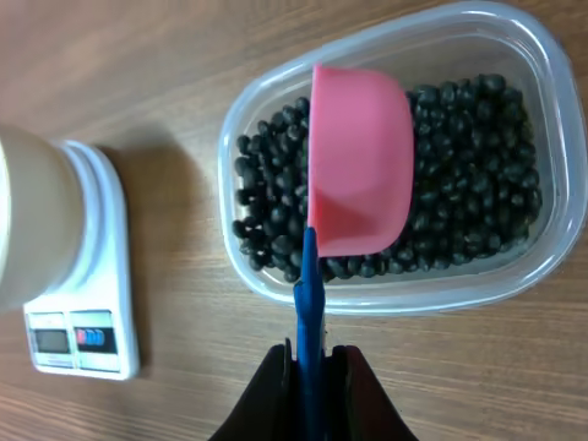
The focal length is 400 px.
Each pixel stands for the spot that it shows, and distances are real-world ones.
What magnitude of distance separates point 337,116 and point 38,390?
48.6cm

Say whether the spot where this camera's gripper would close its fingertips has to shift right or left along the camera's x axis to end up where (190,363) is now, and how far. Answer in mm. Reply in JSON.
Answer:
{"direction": "left", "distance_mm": 88}

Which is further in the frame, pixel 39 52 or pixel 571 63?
pixel 39 52

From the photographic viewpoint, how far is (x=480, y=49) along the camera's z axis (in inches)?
6.17

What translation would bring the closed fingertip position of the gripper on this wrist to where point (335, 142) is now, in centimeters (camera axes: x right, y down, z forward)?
(0.8, -6.0, 3.5)

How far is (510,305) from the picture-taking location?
0.659 feet

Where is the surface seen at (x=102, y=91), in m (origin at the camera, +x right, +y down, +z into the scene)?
(-0.188, -0.127, 0.400)

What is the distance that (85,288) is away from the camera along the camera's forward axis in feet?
1.194

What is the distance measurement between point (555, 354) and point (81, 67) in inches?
18.73

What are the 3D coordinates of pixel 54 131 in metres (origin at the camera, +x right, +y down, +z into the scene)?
(-0.260, -0.097, 0.446)

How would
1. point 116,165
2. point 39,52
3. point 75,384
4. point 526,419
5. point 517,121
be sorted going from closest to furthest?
1. point 517,121
2. point 526,419
3. point 116,165
4. point 75,384
5. point 39,52

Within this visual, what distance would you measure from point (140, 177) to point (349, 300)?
26.1 cm

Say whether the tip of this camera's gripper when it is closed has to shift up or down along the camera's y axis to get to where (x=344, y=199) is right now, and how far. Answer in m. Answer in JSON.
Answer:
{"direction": "up", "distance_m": 0.042}

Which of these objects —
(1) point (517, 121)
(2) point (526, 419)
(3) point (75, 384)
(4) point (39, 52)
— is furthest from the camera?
(4) point (39, 52)

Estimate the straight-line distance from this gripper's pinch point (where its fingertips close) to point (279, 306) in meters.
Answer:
0.187

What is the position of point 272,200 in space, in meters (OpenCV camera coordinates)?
(-0.010, -0.010, 0.199)

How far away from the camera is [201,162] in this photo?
0.324m

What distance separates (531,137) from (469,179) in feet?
0.104

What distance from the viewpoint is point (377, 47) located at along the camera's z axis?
16.9 cm

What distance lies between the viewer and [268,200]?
0.201 meters

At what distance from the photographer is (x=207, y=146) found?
1.053 ft

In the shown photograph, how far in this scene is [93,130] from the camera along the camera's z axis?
1.331 ft

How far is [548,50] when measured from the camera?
0.131m

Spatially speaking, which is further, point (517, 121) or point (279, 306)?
point (279, 306)

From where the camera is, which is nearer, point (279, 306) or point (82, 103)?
point (279, 306)

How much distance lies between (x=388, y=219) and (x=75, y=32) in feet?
1.450
